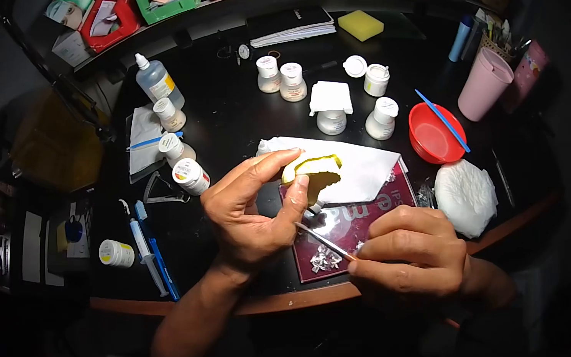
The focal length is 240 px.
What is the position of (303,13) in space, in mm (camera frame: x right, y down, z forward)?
(56, -424, 496)

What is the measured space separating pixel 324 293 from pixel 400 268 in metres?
0.183

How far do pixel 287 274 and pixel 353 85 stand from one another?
1.191 feet

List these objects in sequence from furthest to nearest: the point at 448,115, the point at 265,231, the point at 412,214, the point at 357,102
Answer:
the point at 357,102 → the point at 448,115 → the point at 265,231 → the point at 412,214

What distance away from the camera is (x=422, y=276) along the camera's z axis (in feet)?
0.412

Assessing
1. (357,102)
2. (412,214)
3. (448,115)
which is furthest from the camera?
(357,102)

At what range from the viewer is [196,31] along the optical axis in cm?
54.7

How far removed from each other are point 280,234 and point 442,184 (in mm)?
269

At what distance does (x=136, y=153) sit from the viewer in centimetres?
40.5

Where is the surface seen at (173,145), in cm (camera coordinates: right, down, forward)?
(-17.4, -5.4, 33.7)

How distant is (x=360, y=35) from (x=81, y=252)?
105.0cm

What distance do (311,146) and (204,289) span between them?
0.835ft

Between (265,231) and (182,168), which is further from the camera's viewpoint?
(182,168)

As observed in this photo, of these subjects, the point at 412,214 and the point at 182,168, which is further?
the point at 182,168

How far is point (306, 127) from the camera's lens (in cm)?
45.0

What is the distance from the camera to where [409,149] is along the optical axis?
14.03 inches

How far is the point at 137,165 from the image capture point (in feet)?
1.292

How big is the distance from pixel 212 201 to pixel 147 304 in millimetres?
230

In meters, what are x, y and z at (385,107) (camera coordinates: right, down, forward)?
(0.154, -0.110, 0.327)

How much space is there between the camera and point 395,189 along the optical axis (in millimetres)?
331

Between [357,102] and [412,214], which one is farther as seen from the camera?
[357,102]

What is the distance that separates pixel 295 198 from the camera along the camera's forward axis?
199 mm

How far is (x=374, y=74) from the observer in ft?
1.254
